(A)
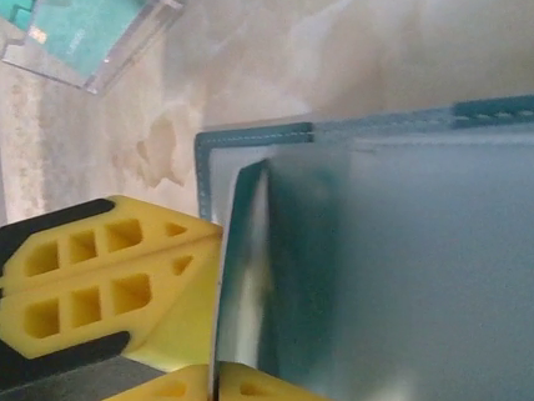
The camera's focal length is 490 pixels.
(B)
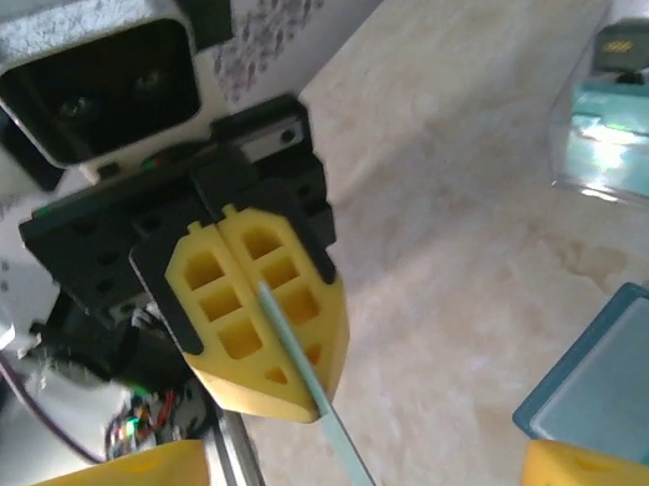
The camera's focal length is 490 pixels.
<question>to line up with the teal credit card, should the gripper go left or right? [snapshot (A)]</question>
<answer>left</answer>
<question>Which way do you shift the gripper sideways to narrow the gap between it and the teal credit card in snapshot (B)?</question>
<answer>right</answer>
